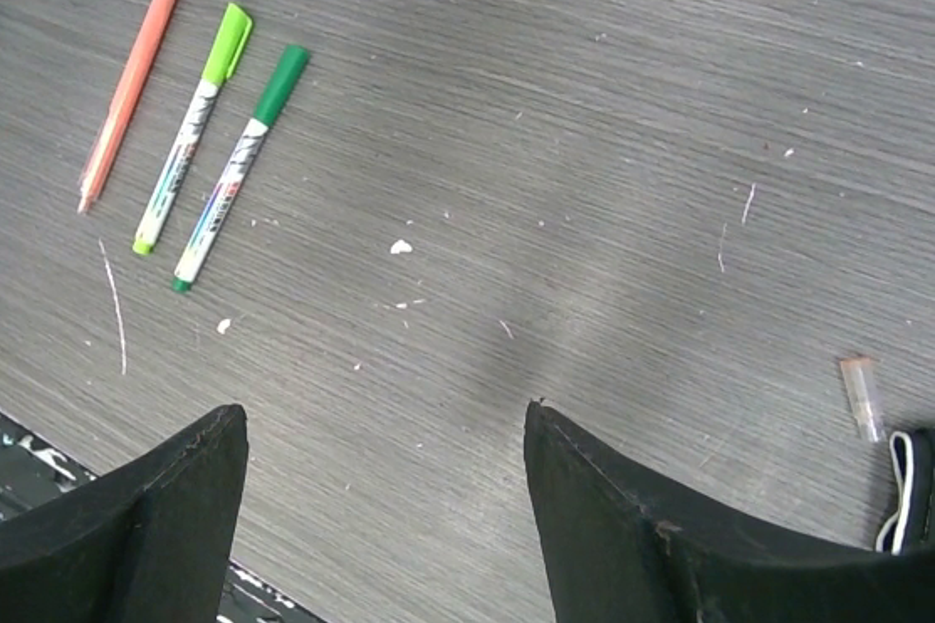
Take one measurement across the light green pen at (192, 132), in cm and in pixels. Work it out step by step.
True span ≈ 13.8 cm
Edges: (144, 253), (242, 11)
Apparent span = √((242 − 144)² + (253 − 11)²) = 261 px
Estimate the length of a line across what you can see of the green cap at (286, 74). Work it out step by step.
True span ≈ 4.1 cm
Edges: (263, 121), (300, 47)
Apparent span = √((300 − 263)² + (121 − 47)²) = 83 px
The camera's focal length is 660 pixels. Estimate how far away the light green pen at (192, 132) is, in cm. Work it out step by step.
Distance from the camera = focal length × true span ÷ apparent span = 660 × 13.8 ÷ 261 = 34.9 cm
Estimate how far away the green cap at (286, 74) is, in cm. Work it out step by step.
Distance from the camera = focal length × true span ÷ apparent span = 660 × 4.1 ÷ 83 = 32.6 cm
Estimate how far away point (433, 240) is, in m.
0.318
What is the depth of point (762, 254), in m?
0.272
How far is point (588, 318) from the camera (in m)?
0.295
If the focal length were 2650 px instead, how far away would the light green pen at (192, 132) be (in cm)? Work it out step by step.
Distance from the camera = focal length × true span ÷ apparent span = 2650 × 13.8 ÷ 261 = 140.1 cm
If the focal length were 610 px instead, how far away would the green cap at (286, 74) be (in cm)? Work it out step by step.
Distance from the camera = focal length × true span ÷ apparent span = 610 × 4.1 ÷ 83 = 30.1 cm
